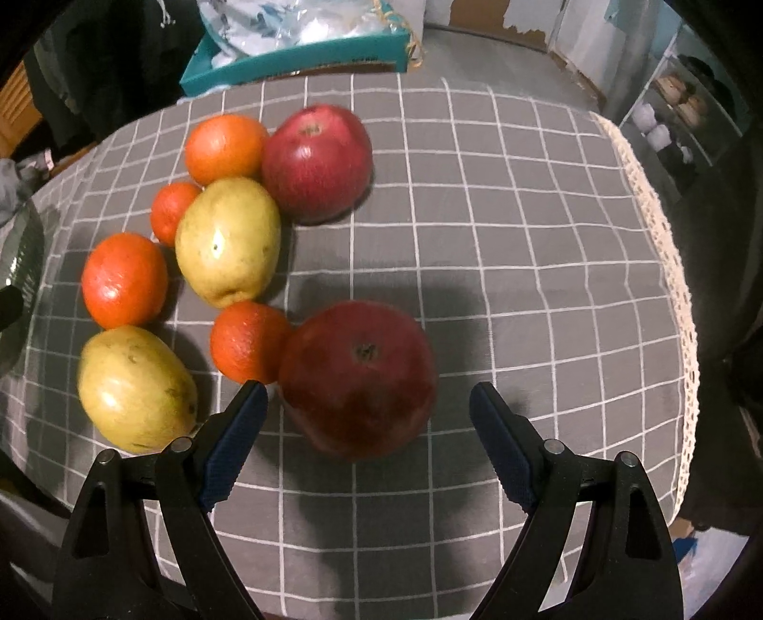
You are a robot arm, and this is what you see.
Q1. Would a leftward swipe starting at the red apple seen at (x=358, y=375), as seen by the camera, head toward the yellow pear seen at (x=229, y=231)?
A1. Yes

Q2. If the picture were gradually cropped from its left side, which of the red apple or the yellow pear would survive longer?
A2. The red apple

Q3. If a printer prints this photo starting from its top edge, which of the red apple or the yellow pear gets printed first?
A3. The yellow pear

